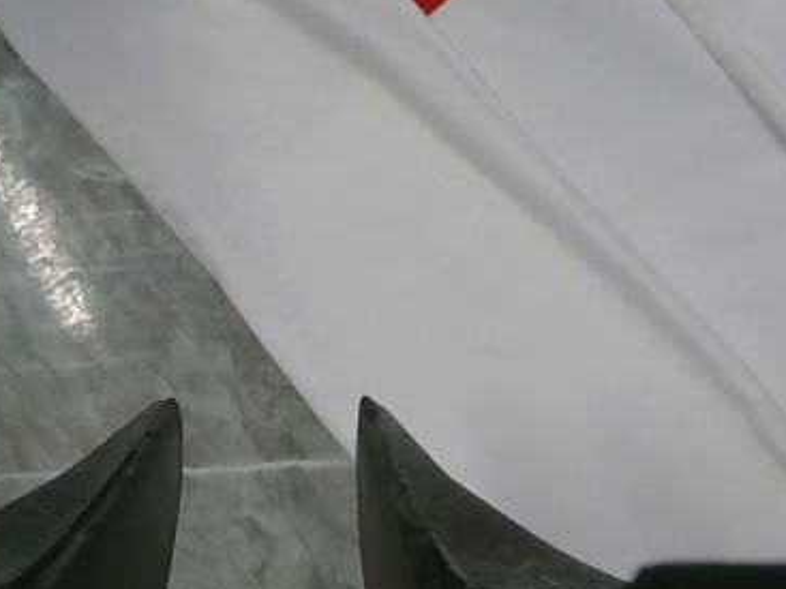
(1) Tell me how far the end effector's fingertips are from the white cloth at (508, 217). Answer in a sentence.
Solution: The white cloth at (508, 217) sits 6.6 inches from the gripper's fingertips.
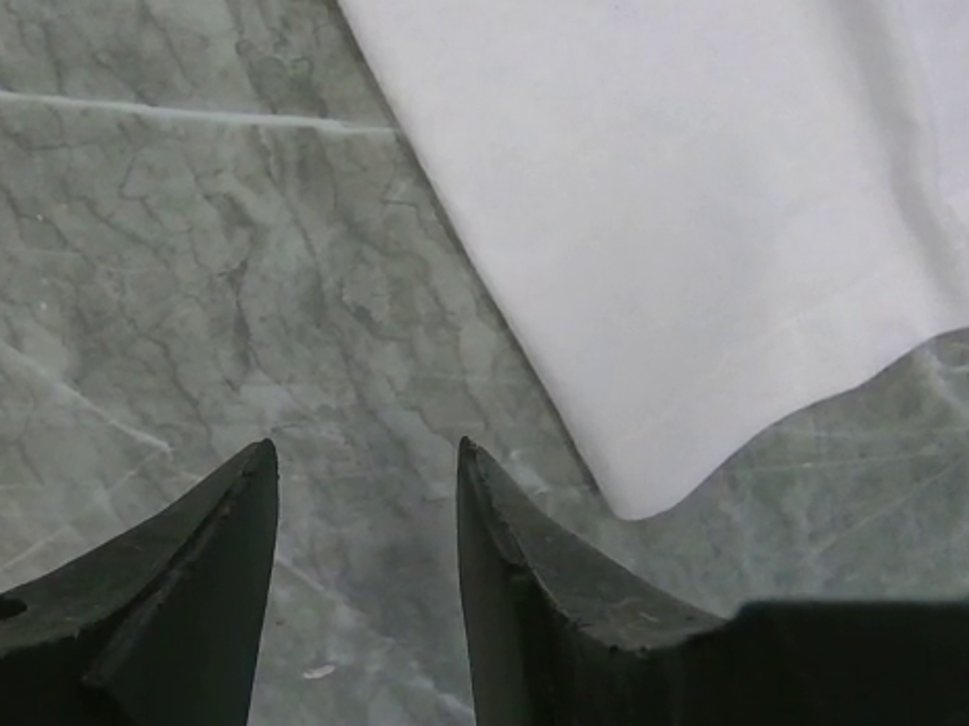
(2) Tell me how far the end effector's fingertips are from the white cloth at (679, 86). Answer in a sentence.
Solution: The white cloth sits 5.1 inches from the gripper's fingertips.
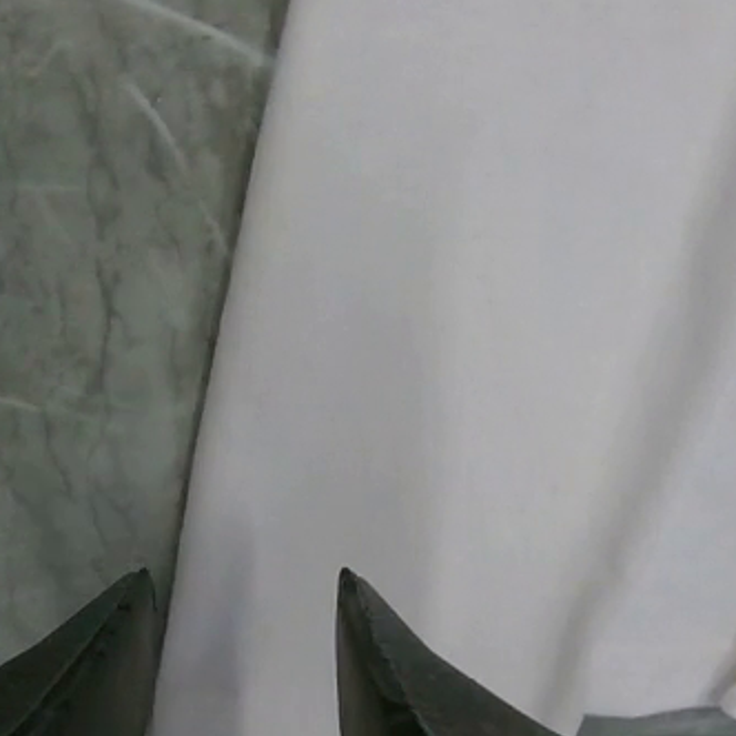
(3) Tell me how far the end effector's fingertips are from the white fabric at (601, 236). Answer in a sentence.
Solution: The white fabric at (601, 236) sits 4.3 inches from the gripper's fingertips.
